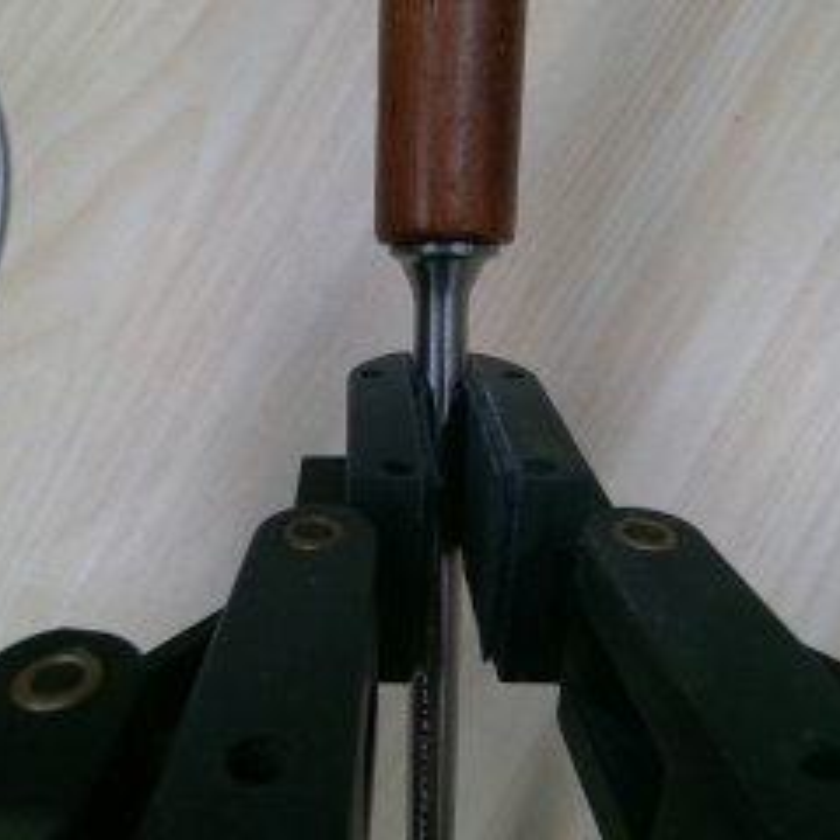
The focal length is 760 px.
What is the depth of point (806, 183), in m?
0.15
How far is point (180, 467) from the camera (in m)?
0.16
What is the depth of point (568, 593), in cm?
8.1
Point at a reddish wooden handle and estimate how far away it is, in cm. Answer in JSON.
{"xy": [449, 40], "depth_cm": 8.8}
